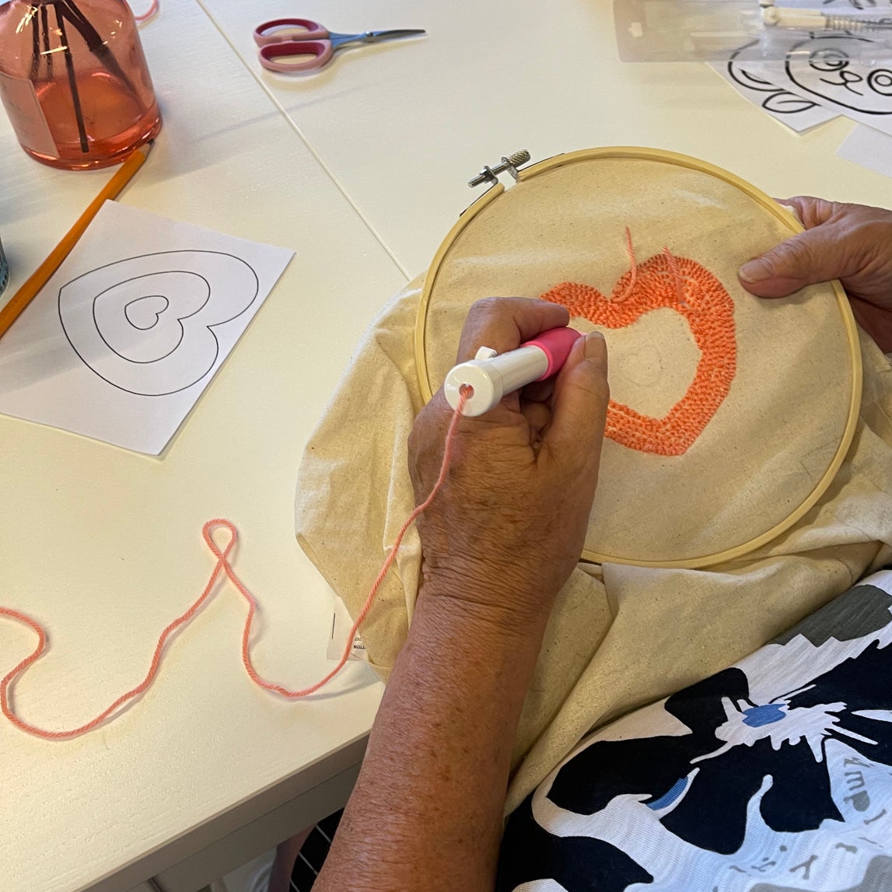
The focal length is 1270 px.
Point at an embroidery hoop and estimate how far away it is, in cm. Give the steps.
Location: (751, 197)
Opposite edges: (494, 183), (827, 484)
Apparent size = sqrt((827 - 494)^2 + (484 - 183)^2) = 449 px
Actual size ≈ 20.9 cm
Depth = focal length * actual size / apparent size = 1270 * 20.9 / 449 = 59.1 cm
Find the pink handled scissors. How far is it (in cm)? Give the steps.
Location: (310, 43)
Opposite edges: (258, 47), (425, 32)
Apparent size = sqrt((425 - 258)^2 + (47 - 32)^2) = 168 px
Actual size ≈ 9.8 cm
Depth = focal length * actual size / apparent size = 1270 * 9.8 / 168 = 74.1 cm
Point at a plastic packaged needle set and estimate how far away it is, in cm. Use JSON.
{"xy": [781, 29], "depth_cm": 77.9}
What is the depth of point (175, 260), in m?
0.646
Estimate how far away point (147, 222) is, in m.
0.660
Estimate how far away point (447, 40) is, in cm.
75.7
